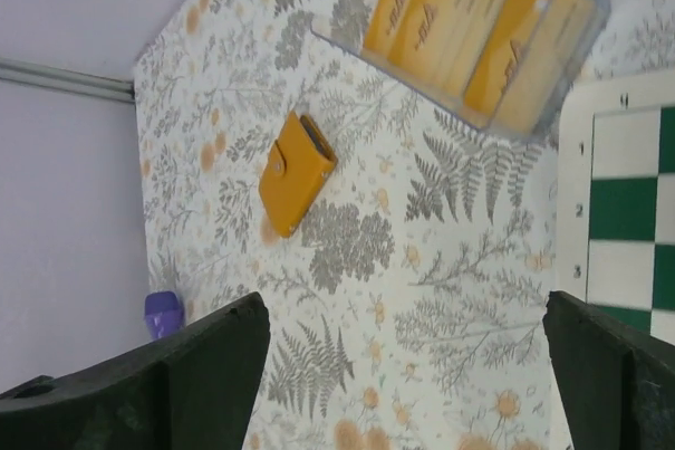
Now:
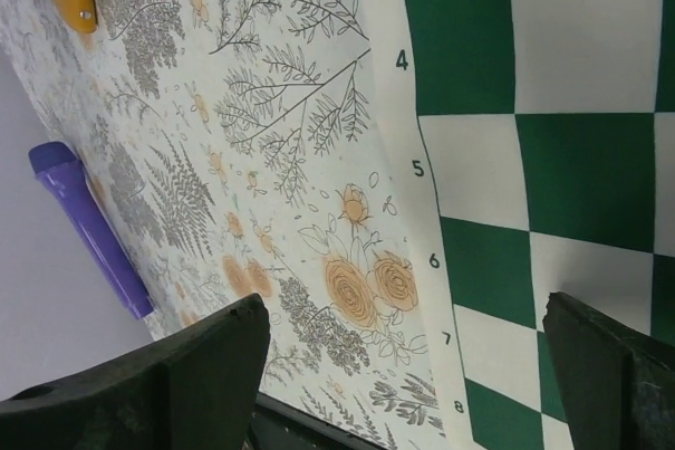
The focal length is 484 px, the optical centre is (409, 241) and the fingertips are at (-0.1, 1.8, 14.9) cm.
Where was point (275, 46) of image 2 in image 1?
[473, 297]
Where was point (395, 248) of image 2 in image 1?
[535, 438]
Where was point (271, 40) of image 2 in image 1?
[472, 293]
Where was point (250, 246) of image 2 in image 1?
[380, 416]
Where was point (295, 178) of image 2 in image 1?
[456, 376]
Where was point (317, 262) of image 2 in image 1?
[453, 438]
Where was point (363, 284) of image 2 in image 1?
out of view
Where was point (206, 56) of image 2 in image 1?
[404, 284]
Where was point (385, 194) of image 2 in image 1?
[537, 401]
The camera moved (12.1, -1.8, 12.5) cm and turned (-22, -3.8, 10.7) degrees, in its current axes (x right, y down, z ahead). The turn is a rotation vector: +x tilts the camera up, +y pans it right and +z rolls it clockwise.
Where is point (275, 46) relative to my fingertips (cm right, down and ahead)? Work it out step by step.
Same point in image 1: (473, 297)
Lens distortion: small
With the camera's turn undone = (473, 297) rotated by (22, 3.8, -10.7) degrees = (501, 91)
Disparity in x = 501 - 275 = 226 px
Pixels from centre = 501 - 409 = 92 px
Depth = (focal length * move right - pixels from centre * move ahead) / disparity = (484 * 12.1 - 92 * 12.5) / 226 = (5856.4 - 1150) / 226 = 4706.4 / 226 = 20.8 cm
Right of the camera = (x - centre x) * depth / focal length = (275 - 409) * 20.8 / 484 = -5.8 cm
Down from the camera = (y - centre y) * depth / focal length = (46 - 241) * 20.8 / 484 = -8.4 cm
From the fingertips = (right, down, depth) - fingertips = (-5.8, -8.4, 20.8) - (-0.1, 1.8, 14.9) = (-5.7, -10.2, 5.9) cm
Would the fingertips close on that exact spot? no
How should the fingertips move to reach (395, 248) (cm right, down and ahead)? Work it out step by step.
Same point in image 1: (535, 438)
Lens distortion: small
With the camera's turn undone = (535, 438) rotated by (22, 3.8, -10.7) degrees = (577, 217)
Disparity in x = 577 - 395 = 182 px
Pixels from centre = 577 - 409 = 168 px
Depth = (focal length * move right - pixels from centre * move ahead) / disparity = (484 * 12.1 - 168 * 12.5) / 182 = (5856.4 - 2100) / 182 = 3756.4 / 182 = 20.6 cm
Right of the camera = (x - centre x) * depth / focal length = (395 - 409) * 20.6 / 484 = -0.6 cm
Down from the camera = (y - centre y) * depth / focal length = (248 - 241) * 20.6 / 484 = 0.3 cm
From the fingertips = (right, down, depth) - fingertips = (-0.6, 0.3, 20.6) - (-0.1, 1.8, 14.9) = (-0.5, -1.5, 5.7) cm
Would the fingertips close on that exact spot? no
